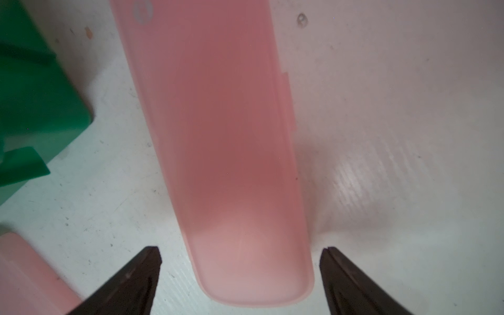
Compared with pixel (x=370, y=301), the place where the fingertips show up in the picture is higher.
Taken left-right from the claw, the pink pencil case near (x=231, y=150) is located 10 mm left.
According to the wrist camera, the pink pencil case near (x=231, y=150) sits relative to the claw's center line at 42 mm up.
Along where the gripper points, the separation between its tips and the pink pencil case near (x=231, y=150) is 38 mm.
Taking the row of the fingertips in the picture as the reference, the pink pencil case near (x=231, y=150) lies above it.
